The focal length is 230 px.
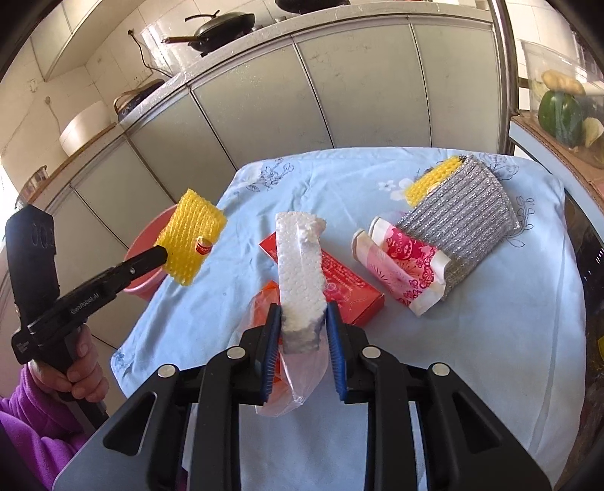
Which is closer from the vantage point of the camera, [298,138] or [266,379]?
[266,379]

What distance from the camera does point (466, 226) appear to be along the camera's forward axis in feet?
0.559

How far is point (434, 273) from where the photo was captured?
0.151 m

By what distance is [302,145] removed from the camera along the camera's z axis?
31.81 inches

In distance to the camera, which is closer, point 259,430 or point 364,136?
point 259,430

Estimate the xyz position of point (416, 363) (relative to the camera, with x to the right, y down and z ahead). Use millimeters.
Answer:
(85, 85, 143)

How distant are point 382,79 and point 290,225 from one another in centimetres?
74.8

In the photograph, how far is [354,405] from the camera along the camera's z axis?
139mm

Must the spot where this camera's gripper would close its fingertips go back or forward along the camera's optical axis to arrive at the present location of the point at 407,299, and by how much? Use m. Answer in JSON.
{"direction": "forward", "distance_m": 0.038}

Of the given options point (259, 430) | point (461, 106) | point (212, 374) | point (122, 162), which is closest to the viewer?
point (212, 374)

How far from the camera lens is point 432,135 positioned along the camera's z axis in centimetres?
72.5

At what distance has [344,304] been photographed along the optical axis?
173 millimetres

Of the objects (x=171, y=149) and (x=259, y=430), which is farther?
(x=171, y=149)

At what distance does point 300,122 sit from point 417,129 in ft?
1.456

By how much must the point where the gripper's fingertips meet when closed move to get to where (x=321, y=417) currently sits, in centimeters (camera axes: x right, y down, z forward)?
(1.3, 8.9, 1.1)

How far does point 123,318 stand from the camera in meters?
0.613

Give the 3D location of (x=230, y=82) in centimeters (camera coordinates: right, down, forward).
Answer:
(-24.4, -56.2, 61.2)

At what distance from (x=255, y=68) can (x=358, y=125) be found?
1.351ft

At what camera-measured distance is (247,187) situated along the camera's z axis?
37.1 cm

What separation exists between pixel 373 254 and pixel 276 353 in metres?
0.108

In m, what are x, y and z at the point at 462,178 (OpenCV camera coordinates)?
(0.150, -0.067, 0.173)

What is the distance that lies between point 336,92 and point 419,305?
0.750 m

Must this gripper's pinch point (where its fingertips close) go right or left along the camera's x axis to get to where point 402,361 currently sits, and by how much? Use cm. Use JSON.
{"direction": "right", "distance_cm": 7.4}

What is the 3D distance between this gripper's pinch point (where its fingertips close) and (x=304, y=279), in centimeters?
2.0

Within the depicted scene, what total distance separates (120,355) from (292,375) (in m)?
0.291

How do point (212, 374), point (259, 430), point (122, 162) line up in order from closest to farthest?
point (212, 374) → point (259, 430) → point (122, 162)

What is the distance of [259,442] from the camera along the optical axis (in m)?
0.136
